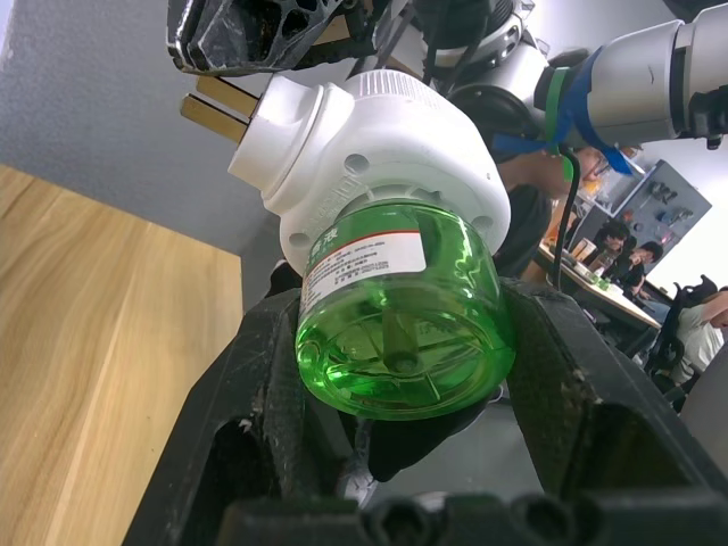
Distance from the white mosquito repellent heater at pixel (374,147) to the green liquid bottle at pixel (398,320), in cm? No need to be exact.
4 cm

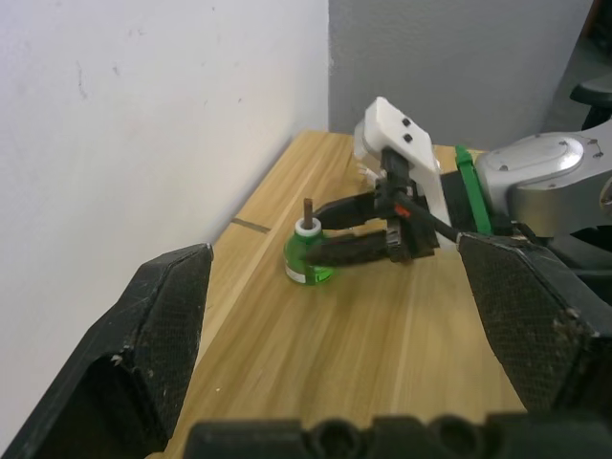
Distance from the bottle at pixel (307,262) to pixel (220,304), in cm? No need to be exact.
8 cm

